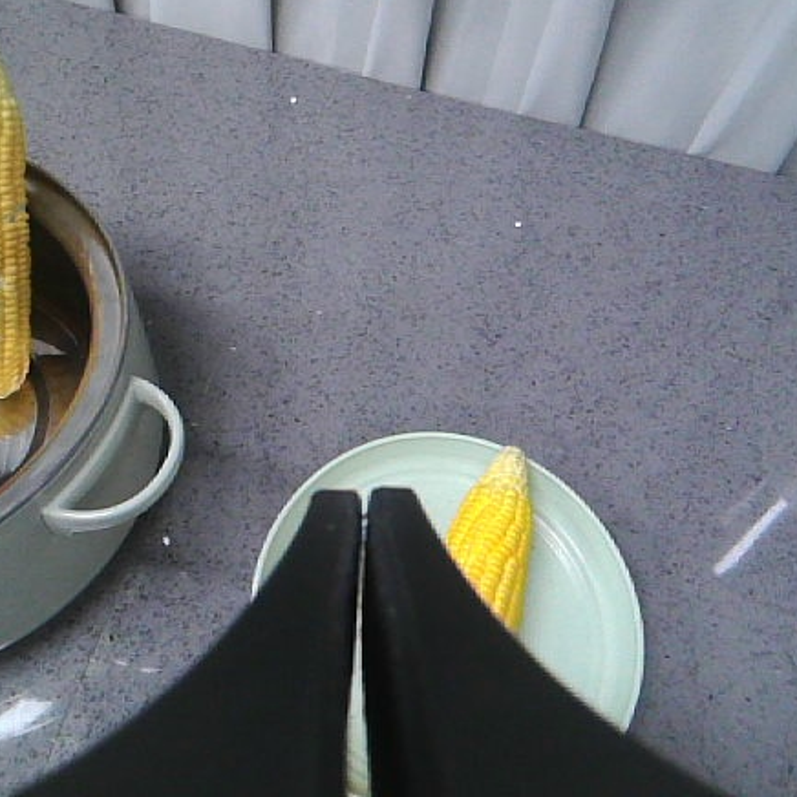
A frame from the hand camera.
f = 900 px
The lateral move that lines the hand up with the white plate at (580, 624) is 112 millimeters to the right.
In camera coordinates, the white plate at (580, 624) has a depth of 455 millimeters.
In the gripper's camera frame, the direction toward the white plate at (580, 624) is down.
